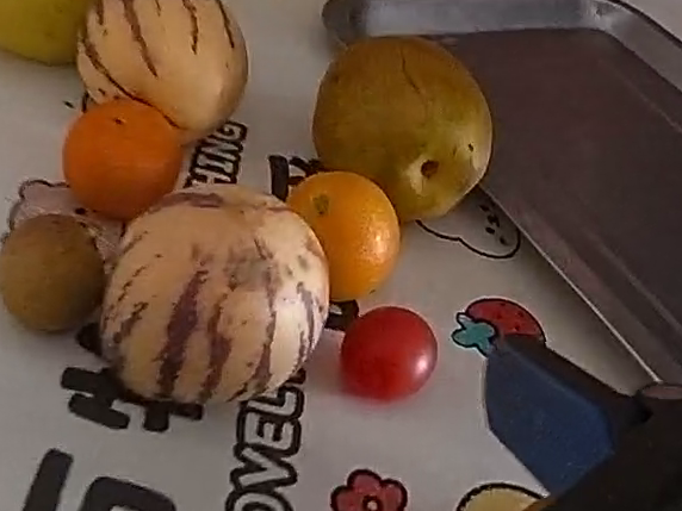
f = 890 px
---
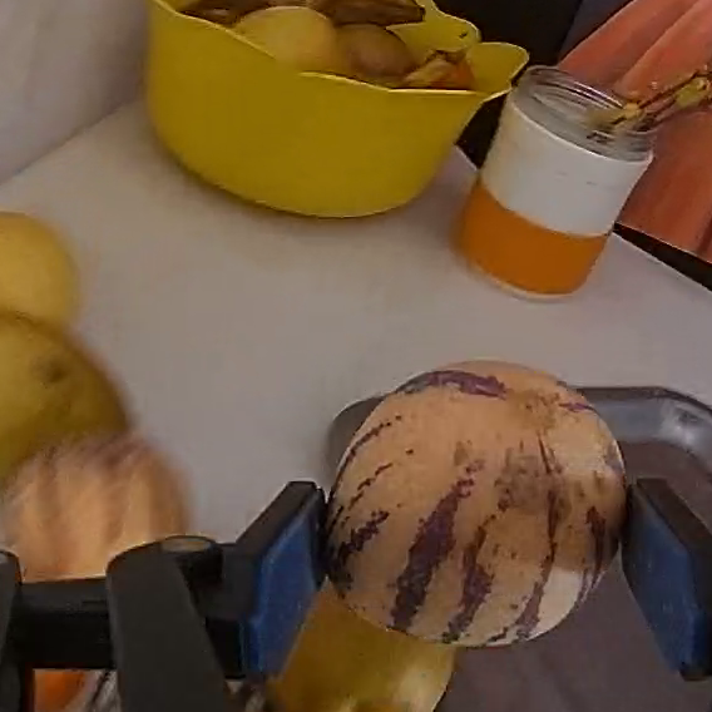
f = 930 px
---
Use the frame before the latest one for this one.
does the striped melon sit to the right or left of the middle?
left
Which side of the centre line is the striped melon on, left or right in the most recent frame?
right
